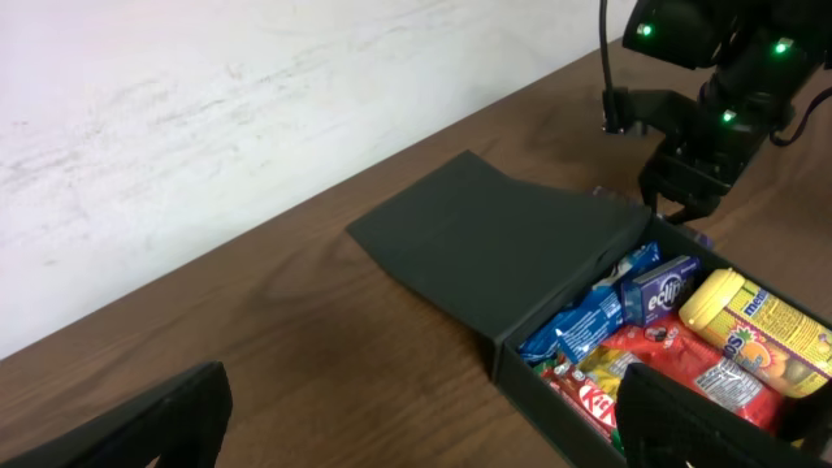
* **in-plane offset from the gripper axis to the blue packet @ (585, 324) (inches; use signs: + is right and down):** (6, 6)
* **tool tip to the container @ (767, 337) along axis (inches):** 7
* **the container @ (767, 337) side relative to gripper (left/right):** right
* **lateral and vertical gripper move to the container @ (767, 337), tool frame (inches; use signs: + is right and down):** (10, 5)
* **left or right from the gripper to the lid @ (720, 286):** right
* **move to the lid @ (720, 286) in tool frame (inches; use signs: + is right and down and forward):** (9, 4, 8)
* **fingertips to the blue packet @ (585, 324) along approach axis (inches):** 8
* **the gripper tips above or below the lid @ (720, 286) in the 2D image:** below
